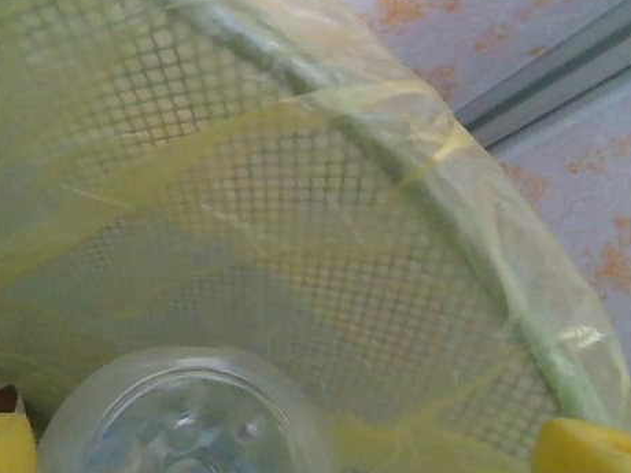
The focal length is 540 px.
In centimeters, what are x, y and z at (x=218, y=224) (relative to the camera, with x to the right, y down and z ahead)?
(-2.3, -0.3, 12.6)

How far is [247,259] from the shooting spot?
13.3 cm

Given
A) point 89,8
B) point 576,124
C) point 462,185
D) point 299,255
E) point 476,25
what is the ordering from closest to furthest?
point 89,8
point 462,185
point 299,255
point 476,25
point 576,124

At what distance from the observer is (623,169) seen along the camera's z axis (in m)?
0.339

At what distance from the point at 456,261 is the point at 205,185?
5.5cm

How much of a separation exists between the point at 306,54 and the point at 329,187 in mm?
27

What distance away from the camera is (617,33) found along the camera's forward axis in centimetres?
31.6

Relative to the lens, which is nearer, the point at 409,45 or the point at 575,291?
the point at 575,291

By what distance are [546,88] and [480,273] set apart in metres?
0.283

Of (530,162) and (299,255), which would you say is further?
(530,162)

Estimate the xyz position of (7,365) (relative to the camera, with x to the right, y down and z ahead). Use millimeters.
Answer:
(-133, 56, 222)

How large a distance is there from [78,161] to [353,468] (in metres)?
0.109

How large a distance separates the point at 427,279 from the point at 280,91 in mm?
50

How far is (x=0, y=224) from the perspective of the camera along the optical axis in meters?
0.126

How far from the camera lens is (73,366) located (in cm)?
20.8

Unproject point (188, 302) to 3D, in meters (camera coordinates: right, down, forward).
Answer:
(-0.037, 0.019, 0.153)

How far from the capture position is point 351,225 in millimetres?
115

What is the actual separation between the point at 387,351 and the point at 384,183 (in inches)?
1.76

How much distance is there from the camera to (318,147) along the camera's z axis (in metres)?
0.104

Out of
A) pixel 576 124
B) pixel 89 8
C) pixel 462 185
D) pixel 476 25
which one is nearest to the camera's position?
pixel 89 8

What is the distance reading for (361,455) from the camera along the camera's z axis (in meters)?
0.147

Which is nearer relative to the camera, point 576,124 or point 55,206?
point 55,206

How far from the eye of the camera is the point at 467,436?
0.405ft
